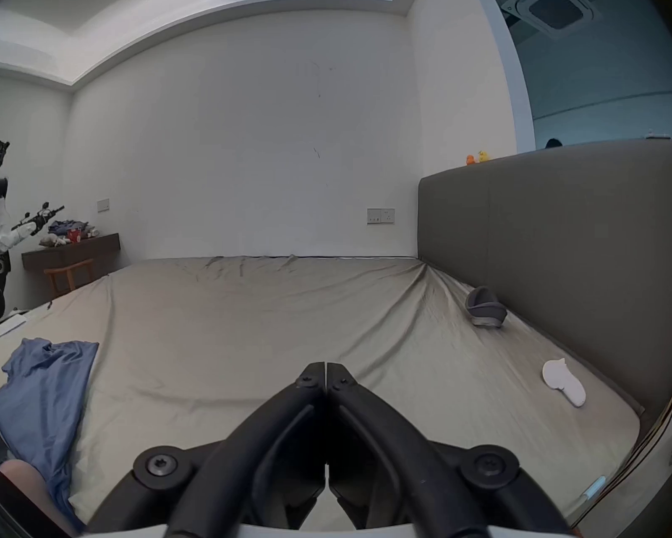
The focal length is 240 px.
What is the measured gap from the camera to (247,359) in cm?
47.2

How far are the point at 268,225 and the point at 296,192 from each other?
0.268 metres

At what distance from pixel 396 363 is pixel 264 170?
132.4 cm

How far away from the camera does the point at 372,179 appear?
139.7 centimetres

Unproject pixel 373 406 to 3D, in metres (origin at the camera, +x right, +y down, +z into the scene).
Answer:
(0.013, 0.048, 0.073)

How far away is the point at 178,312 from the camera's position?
67.0 cm

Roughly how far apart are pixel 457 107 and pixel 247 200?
4.298ft

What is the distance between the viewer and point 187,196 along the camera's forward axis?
1.351m

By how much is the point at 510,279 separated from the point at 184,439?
2.949 ft

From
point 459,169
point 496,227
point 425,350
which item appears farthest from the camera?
point 459,169

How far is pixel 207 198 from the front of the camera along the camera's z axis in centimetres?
136.8

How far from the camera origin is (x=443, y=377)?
0.408 metres

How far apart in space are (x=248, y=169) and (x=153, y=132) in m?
0.869

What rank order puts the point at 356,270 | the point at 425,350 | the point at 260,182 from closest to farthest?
the point at 425,350 → the point at 356,270 → the point at 260,182

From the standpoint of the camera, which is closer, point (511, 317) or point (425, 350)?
point (425, 350)

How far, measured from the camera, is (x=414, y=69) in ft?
3.904

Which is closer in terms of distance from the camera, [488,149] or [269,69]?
[488,149]

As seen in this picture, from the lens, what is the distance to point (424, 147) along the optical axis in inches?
53.01

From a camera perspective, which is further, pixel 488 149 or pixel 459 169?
pixel 459 169

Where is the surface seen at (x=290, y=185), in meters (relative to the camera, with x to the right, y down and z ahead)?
(-0.276, -0.513, 1.386)

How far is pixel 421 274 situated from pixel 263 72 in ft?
5.204

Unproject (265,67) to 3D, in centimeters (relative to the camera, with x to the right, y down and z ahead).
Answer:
(-45.8, -134.1, 116.3)

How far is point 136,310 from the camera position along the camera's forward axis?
25.34 inches
